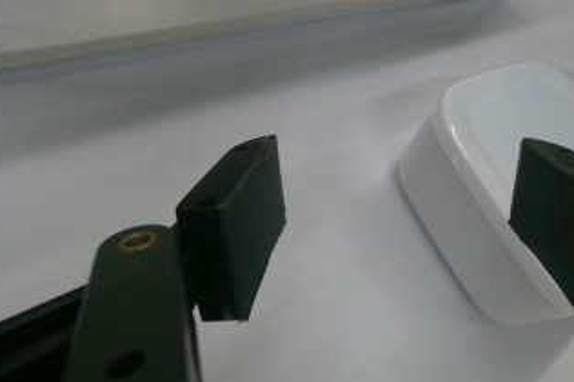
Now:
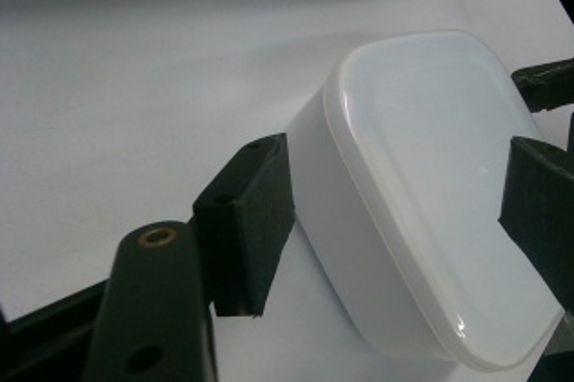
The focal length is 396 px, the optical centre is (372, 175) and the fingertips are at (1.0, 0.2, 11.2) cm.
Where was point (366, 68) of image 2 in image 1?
[463, 99]
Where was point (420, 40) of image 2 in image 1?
[503, 74]
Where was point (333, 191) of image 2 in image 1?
[448, 194]
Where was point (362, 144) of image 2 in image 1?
[470, 158]
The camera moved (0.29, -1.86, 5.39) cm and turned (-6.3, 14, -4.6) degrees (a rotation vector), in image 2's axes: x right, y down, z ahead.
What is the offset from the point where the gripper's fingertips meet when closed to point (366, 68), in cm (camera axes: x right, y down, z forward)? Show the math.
In image 1: (463, 99)
Lens distortion: small
With the camera's turn undone = (463, 99) rotated by (6.3, -14, 4.6) degrees = (373, 59)
Disparity in y = 59 - 68 = -9 px, too small to triangulate
Depth: about 13.4 cm
Right of the camera = (x - centre x) * depth / focal length = (366 - 372) * 13.4 / 396 = -0.2 cm
Down from the camera = (y - centre y) * depth / focal length = (68 - 175) * 13.4 / 396 = -3.6 cm
Offset = (right, down, depth) - fingertips = (-0.2, -3.6, 13.4) - (1.0, 0.2, 11.2) = (-1.2, -3.8, 2.2) cm
Is that point where the fingertips would close? no
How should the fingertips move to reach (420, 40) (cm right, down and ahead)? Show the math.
In image 1: (503, 74)
Lens distortion: small
With the camera's turn undone = (503, 74) rotated by (6.3, -14, 4.6) degrees = (413, 39)
Disparity in x = 413 - 420 = -7 px, too small to triangulate
Depth: about 16.0 cm
Right of the camera = (x - centre x) * depth / focal length = (420 - 372) * 16.0 / 396 = 1.9 cm
Down from the camera = (y - centre y) * depth / focal length = (40 - 175) * 16.0 / 396 = -5.5 cm
Offset = (right, down, depth) - fingertips = (1.9, -5.5, 16.0) - (1.0, 0.2, 11.2) = (0.9, -5.7, 4.8) cm
Is that point where the fingertips would close? no
